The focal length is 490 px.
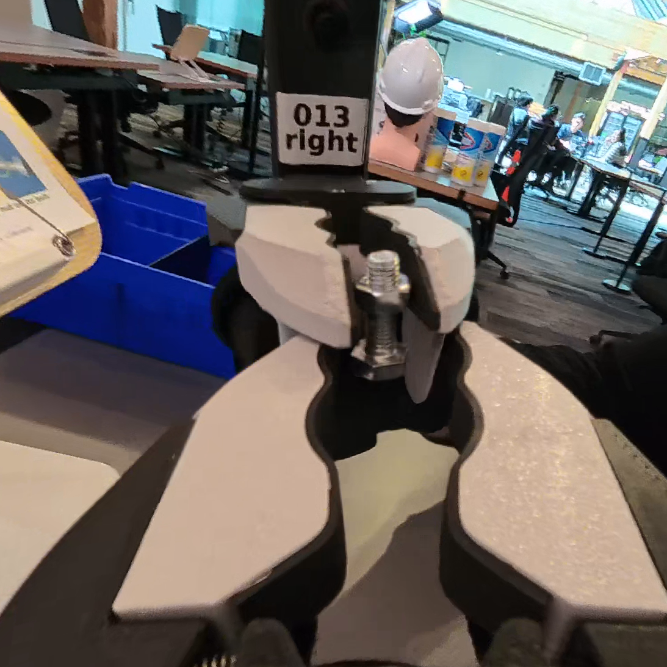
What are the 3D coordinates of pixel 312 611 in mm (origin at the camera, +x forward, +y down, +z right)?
(72, 42, -3)

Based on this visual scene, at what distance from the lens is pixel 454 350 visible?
0.381 feet

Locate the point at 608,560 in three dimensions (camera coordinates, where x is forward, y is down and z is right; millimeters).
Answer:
(61, 31, 38)

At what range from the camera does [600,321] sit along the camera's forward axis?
3171mm

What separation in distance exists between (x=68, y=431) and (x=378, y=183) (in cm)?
32.7

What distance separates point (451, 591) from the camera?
2.82 inches

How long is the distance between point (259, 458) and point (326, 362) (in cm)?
3.3

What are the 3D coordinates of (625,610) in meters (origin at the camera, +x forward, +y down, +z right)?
(0.055, 0.035, 0.037)

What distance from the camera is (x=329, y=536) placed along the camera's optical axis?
0.069 m

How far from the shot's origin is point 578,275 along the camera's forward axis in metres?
4.038

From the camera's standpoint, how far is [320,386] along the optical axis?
0.102 metres

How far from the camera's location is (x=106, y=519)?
76mm

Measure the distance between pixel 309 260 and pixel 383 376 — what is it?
33 millimetres

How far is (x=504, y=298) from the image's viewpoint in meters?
3.132

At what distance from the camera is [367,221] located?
0.552 feet
